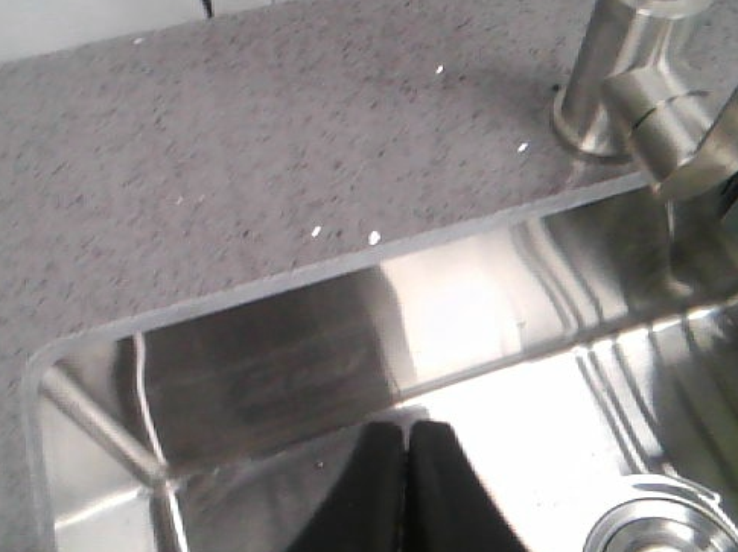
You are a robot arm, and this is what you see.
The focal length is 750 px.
Report the point-to-point distance between the spot at pixel (402, 41) and the spot at pixel (709, 49).
(a) 161 mm (b) 280 mm
a
The spot at pixel (525, 479) and the spot at pixel (607, 125): which one is nearer to the camera?
(a) the spot at pixel (607, 125) (b) the spot at pixel (525, 479)
a
Work out which of the spot at pixel (708, 152) and the spot at pixel (402, 41) is closer to the camera.
(a) the spot at pixel (708, 152) (b) the spot at pixel (402, 41)
a
